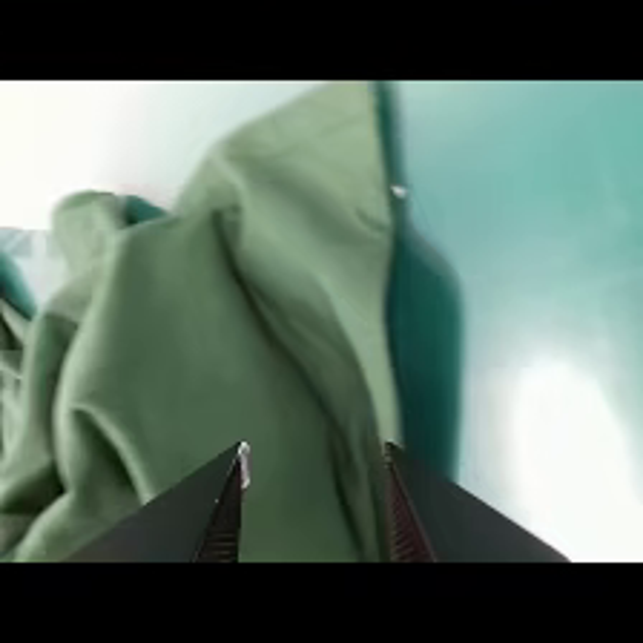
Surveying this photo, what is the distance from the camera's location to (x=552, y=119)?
209mm

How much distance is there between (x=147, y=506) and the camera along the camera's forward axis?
0.127m

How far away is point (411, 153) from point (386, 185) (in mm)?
15

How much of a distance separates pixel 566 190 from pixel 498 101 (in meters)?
0.040

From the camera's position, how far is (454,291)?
0.768ft

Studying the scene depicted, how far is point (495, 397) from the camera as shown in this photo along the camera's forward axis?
0.225 meters

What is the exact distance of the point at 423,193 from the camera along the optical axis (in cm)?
24.1

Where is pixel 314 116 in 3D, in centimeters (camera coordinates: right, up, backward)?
(1.4, 9.4, -25.5)

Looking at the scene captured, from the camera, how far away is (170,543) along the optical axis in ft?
0.366

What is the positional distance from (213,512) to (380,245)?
0.137m

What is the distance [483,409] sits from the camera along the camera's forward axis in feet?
0.749

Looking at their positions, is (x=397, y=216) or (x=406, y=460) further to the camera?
(x=397, y=216)

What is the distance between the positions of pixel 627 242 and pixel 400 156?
0.086 m

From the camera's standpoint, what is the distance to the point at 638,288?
19.4 centimetres

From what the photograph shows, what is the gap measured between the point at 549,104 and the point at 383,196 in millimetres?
61

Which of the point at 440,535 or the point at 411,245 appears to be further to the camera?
the point at 411,245

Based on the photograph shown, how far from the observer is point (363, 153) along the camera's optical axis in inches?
9.61

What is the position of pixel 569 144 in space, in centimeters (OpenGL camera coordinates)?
(9.0, 6.6, -20.6)

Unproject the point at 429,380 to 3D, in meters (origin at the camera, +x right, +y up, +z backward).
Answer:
(0.055, -0.009, -0.242)

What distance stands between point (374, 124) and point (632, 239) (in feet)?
0.322
